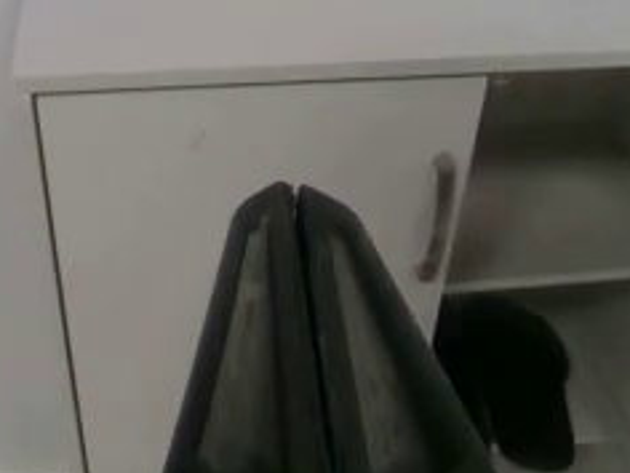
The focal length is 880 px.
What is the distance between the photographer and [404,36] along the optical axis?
1.382 feet

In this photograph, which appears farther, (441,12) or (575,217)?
(575,217)

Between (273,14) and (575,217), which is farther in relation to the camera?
(575,217)

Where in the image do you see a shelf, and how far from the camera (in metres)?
[577, 273], 0.564 metres

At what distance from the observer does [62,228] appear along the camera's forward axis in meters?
0.419

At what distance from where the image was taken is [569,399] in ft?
2.379

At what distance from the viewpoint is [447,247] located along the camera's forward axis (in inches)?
18.71

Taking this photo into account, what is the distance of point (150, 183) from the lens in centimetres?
41.5

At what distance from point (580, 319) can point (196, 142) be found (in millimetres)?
475

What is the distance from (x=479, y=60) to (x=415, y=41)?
0.031 metres

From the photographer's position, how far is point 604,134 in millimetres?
707

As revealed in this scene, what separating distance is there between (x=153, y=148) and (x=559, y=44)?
0.645 ft

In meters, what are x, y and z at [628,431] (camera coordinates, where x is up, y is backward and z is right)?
(-0.149, -0.687, 0.237)

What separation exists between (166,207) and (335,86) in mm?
100

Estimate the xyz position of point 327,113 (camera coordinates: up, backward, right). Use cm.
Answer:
(5.8, -41.5, 0.4)

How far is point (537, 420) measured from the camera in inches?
27.03

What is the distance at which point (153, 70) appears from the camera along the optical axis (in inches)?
14.93
